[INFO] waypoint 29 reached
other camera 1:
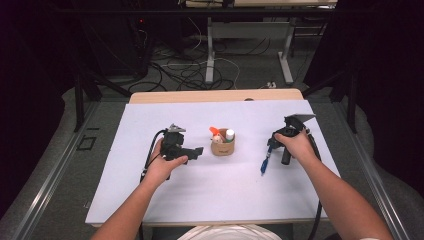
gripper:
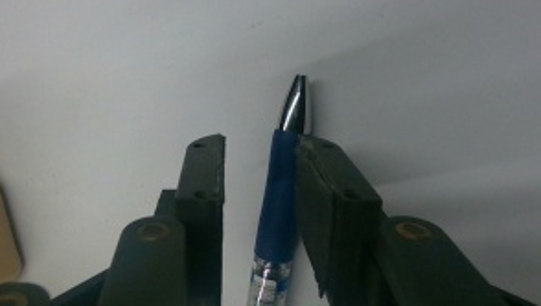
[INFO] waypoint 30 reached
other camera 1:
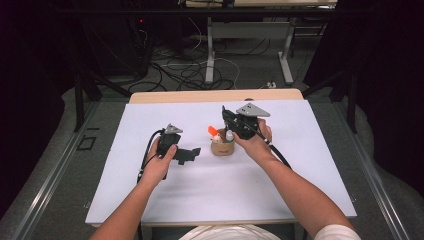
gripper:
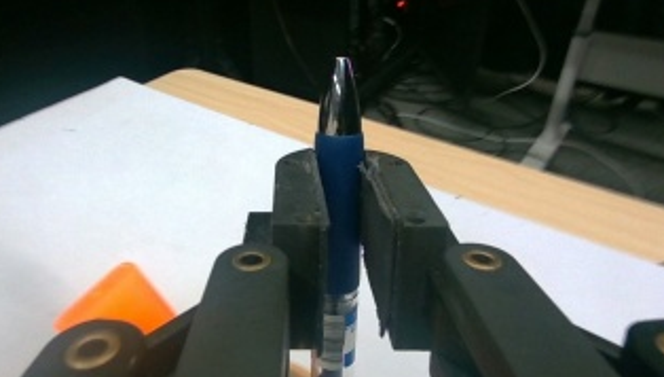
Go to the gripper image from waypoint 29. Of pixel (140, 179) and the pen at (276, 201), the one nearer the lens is the pen at (276, 201).
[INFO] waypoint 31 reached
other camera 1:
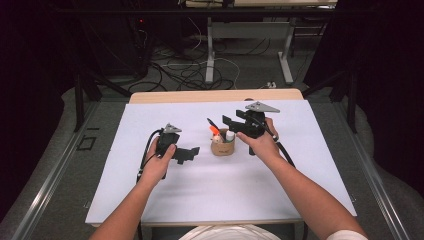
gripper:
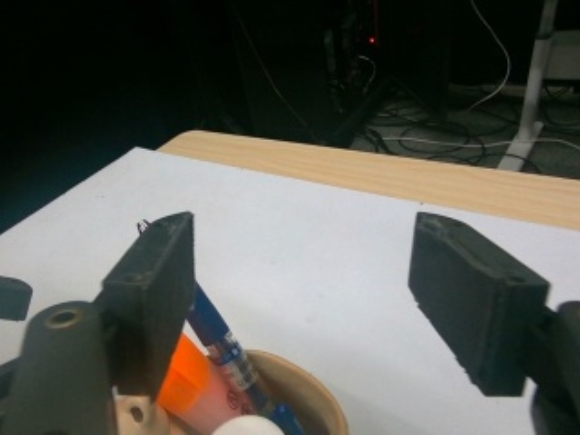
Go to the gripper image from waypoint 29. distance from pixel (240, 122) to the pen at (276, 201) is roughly 0.040 m
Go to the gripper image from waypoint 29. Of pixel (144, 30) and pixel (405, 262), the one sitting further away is pixel (144, 30).
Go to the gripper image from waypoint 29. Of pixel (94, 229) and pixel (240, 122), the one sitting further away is pixel (94, 229).
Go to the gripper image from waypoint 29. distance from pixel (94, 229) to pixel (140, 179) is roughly 0.033 m
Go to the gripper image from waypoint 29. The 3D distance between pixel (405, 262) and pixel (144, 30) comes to 0.114 m.
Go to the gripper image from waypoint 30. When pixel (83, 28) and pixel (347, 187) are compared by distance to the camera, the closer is pixel (347, 187).
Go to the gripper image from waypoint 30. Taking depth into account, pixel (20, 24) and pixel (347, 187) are 1.160 m apart.
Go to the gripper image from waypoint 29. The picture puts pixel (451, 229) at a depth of 0.110 m.
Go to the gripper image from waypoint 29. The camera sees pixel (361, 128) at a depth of 0.115 m.
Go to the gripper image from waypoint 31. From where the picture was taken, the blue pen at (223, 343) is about 0.147 m away.
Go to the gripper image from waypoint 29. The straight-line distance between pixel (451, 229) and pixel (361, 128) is 0.035 m.
